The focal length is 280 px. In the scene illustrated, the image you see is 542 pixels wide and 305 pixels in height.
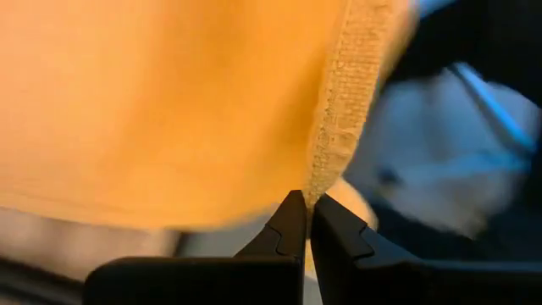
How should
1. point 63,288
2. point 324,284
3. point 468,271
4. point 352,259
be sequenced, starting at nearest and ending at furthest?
point 468,271 < point 352,259 < point 324,284 < point 63,288

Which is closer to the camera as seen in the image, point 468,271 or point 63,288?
point 468,271

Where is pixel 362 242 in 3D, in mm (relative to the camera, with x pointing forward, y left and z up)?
(63, -21, -20)

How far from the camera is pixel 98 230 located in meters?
0.222

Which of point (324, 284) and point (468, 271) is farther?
point (324, 284)

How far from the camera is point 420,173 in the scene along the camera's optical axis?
0.247 meters

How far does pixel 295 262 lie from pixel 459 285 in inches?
0.82

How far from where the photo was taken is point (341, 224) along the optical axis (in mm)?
73

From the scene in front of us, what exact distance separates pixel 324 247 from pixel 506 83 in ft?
0.871

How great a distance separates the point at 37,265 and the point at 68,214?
0.160 feet

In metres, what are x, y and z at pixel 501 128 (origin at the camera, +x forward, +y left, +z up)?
(0.242, -0.204, 0.024)

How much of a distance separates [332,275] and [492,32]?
27.6 cm

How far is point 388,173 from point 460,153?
0.222 feet

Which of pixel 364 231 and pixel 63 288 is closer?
pixel 364 231

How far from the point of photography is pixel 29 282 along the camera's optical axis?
8.19 inches

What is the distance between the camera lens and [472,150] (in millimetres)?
245

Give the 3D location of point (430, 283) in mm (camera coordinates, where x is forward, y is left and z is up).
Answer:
(34, -20, -16)

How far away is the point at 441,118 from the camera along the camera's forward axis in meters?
0.245

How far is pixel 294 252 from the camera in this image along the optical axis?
60 millimetres

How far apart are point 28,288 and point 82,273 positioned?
0.111ft

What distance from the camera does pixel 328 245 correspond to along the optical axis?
0.072 m

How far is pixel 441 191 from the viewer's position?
24.6 cm

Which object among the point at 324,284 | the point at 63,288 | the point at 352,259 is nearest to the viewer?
the point at 352,259
